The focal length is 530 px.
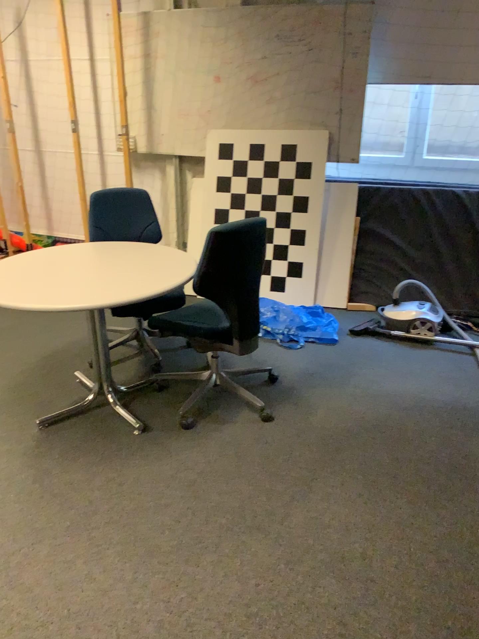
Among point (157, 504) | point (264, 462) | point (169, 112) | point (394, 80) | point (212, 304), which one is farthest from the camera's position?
point (169, 112)

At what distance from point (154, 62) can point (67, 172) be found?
4.50ft

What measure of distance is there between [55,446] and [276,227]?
2.28 m

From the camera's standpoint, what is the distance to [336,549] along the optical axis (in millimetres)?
1854

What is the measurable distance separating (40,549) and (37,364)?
1426mm

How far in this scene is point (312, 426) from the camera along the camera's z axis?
254 centimetres

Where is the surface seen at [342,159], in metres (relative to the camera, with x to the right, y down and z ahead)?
(0.74, -1.10, 3.82)

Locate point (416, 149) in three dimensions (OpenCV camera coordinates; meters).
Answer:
(1.40, -1.28, 4.17)

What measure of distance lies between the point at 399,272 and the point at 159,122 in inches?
86.9

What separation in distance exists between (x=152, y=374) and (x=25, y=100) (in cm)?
290

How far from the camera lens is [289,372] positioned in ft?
10.0

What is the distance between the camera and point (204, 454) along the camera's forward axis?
2.35 m

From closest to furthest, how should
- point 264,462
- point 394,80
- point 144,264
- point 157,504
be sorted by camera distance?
point 157,504 < point 264,462 < point 144,264 < point 394,80

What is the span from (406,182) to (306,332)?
1.43 metres

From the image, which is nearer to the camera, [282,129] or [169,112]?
[282,129]

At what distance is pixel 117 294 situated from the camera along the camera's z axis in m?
2.11

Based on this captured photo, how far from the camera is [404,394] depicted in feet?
9.28

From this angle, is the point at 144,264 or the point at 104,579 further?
the point at 144,264

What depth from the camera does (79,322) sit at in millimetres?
3637

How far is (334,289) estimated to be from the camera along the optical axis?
13.1ft

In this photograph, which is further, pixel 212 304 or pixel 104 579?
pixel 212 304

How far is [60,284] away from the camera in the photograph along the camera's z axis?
224cm

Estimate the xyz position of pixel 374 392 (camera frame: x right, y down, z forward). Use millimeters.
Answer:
(730, 427, 2852)
